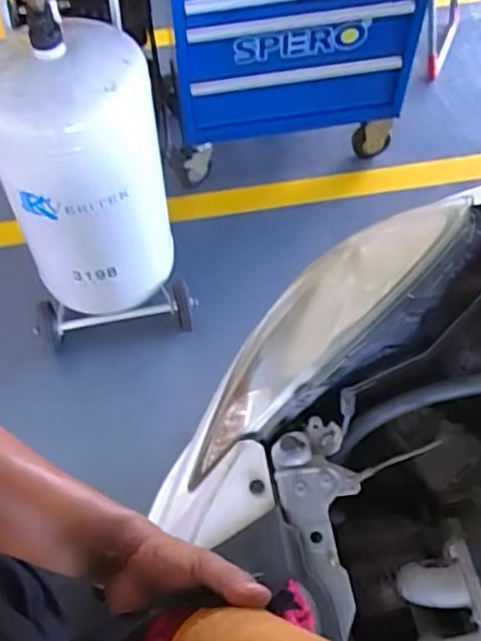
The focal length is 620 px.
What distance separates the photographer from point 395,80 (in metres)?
1.823

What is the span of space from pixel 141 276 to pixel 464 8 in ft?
5.451

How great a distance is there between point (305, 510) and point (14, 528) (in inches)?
15.44

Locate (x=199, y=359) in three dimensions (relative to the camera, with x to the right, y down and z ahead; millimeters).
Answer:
(-117, 114, 1722)

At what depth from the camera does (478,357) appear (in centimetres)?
80.7

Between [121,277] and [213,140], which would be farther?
[213,140]

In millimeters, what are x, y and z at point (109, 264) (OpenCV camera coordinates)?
(-318, -131, 1493)

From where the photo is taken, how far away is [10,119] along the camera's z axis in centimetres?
120.0

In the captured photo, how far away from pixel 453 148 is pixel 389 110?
1.040ft

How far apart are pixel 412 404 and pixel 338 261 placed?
0.736ft

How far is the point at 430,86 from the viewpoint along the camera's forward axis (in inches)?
86.41

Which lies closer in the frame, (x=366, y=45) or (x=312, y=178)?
(x=366, y=45)

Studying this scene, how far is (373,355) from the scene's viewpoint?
0.776m

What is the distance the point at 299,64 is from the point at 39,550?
5.220 ft

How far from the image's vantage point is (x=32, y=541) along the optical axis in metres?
0.425

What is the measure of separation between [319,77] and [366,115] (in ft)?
0.684

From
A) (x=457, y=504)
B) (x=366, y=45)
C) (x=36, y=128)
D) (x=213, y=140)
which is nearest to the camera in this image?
(x=457, y=504)

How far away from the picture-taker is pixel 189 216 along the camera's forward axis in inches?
78.33

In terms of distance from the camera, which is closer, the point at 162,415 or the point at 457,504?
the point at 457,504

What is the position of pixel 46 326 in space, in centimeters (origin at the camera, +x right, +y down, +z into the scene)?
(-52.9, 2.1, 165.3)

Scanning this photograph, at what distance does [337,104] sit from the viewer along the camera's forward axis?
1869 millimetres

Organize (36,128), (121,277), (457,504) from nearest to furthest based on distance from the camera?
(457,504) → (36,128) → (121,277)

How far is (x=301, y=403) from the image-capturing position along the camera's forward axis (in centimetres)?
77.5
